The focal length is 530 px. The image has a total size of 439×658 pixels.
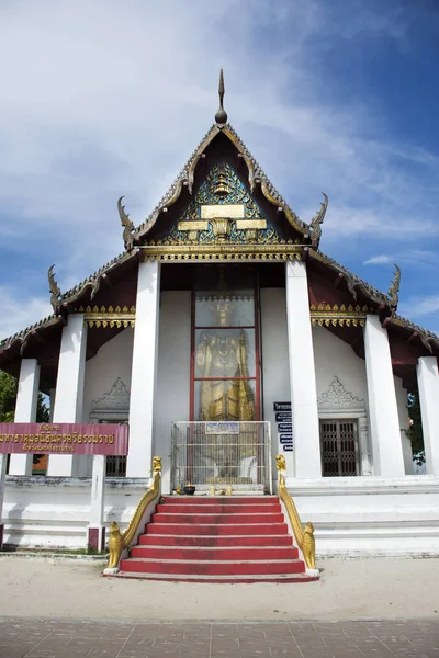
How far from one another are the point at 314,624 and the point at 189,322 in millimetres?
7992

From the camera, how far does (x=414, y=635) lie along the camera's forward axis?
13.9 feet

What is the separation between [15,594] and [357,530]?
191 inches

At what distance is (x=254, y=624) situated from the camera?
4.53 m

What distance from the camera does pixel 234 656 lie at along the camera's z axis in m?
3.78

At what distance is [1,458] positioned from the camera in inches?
316

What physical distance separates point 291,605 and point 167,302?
7941mm

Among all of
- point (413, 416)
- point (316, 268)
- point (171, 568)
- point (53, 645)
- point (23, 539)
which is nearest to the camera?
point (53, 645)

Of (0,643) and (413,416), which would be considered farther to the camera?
(413,416)

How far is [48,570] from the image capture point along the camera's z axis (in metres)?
6.70

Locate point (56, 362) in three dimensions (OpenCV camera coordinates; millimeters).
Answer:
(-3158, 649, 10258)

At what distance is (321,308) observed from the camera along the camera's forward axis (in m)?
10.3

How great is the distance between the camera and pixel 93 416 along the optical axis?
1140cm

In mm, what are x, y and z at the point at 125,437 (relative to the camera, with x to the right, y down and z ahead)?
(-1414, 1629, 7977)

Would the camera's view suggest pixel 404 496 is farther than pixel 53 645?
Yes

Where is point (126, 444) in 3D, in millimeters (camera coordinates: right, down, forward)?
(-1392, 1738, 7949)

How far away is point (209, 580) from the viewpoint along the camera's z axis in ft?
20.2

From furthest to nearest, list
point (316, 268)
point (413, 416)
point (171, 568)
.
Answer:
point (413, 416) → point (316, 268) → point (171, 568)

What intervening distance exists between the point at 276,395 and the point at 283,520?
3.88 meters

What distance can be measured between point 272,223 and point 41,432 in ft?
19.2

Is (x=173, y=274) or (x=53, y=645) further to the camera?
(x=173, y=274)

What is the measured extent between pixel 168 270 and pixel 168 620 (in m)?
7.77

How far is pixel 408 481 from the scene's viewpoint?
326 inches
